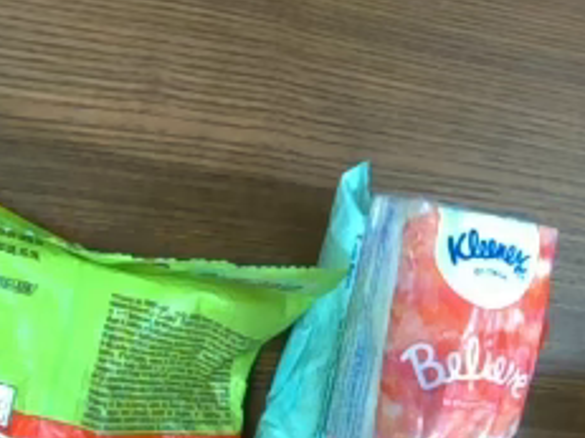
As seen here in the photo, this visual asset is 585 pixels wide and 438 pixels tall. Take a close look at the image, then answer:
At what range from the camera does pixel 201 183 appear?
0.269 m

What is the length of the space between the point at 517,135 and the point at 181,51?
0.428ft

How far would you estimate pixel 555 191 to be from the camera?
32.2 centimetres

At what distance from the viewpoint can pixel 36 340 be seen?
8.75 inches

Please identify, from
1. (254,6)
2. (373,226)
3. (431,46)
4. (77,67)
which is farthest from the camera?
(431,46)

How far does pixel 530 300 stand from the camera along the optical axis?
0.777 feet

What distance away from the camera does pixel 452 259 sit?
224 millimetres

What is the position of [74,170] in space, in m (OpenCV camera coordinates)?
(-0.069, -0.015, 0.254)

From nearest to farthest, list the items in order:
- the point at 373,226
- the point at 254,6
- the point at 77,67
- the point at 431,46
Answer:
the point at 373,226
the point at 77,67
the point at 254,6
the point at 431,46

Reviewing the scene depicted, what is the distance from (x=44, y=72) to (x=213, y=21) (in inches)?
2.29

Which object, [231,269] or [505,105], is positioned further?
[505,105]

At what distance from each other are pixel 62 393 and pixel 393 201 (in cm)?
10.7

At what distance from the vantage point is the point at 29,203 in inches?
9.77

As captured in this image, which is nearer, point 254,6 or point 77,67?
point 77,67

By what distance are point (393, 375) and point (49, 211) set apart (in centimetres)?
11.5

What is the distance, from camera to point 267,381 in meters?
0.268

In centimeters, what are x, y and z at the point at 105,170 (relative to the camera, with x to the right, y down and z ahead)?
(-6.0, -1.5, 25.7)

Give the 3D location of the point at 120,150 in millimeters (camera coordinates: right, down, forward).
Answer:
(-55, -22, 259)

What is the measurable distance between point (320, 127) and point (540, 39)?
0.095 meters

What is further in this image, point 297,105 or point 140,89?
point 297,105

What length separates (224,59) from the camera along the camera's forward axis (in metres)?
0.272

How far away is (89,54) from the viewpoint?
255 millimetres

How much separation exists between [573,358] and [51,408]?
0.661ft
